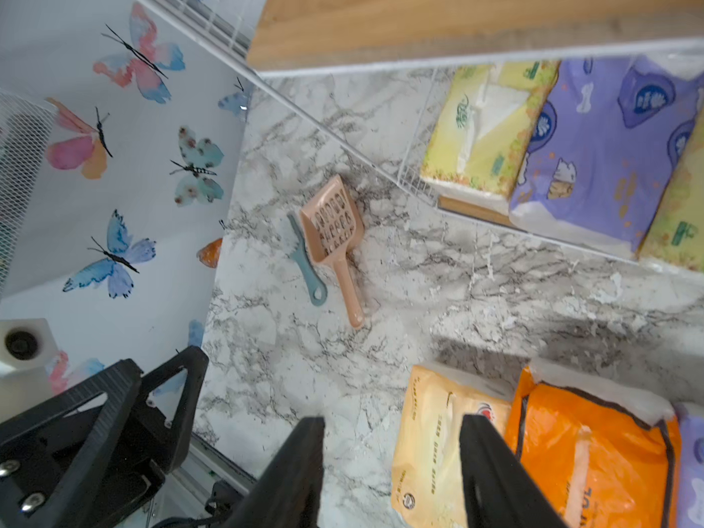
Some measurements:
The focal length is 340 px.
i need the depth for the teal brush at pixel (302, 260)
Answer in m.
0.503
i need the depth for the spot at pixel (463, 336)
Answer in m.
0.331
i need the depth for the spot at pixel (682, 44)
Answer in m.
0.063
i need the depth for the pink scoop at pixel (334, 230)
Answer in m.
0.470
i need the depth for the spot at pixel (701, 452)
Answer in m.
0.173
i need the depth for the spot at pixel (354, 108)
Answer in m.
0.490
